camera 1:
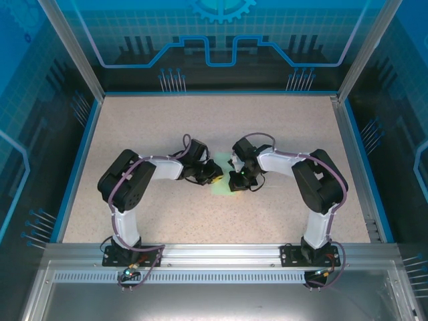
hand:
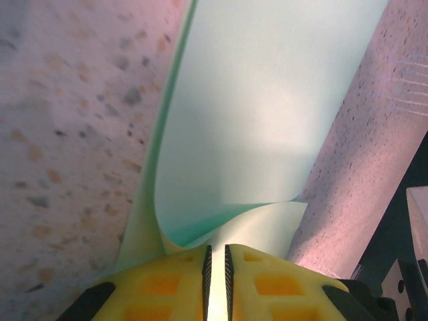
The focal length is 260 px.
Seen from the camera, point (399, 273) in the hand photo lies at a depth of 13.5 cm.
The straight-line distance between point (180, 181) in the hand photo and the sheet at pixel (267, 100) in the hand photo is 3.9 cm.
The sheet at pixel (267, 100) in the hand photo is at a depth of 8.4 cm.
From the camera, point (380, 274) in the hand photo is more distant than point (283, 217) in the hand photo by 42.4 cm.
